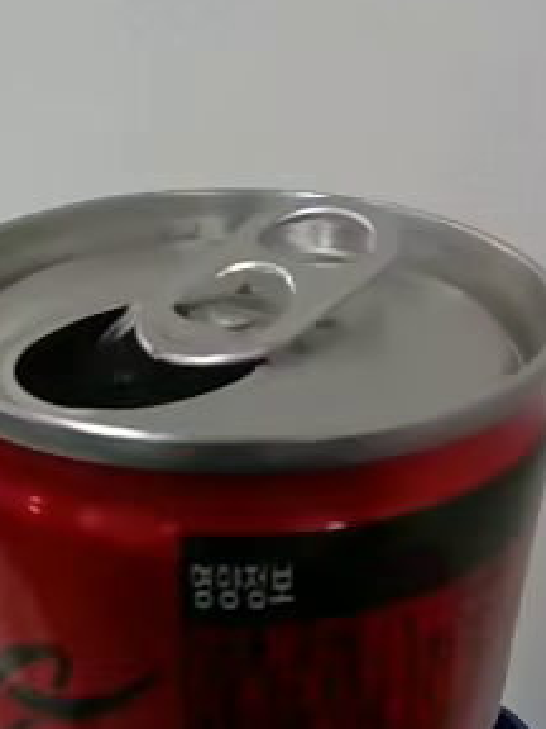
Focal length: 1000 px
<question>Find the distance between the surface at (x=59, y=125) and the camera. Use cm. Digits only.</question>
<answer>24.9</answer>
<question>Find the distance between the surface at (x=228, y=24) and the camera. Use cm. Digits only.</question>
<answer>20.0</answer>
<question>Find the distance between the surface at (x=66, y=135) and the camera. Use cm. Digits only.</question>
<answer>24.9</answer>
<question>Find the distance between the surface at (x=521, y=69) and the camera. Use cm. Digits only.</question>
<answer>16.6</answer>
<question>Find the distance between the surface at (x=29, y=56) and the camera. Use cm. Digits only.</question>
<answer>24.7</answer>
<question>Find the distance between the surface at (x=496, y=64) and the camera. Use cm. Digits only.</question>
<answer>16.8</answer>
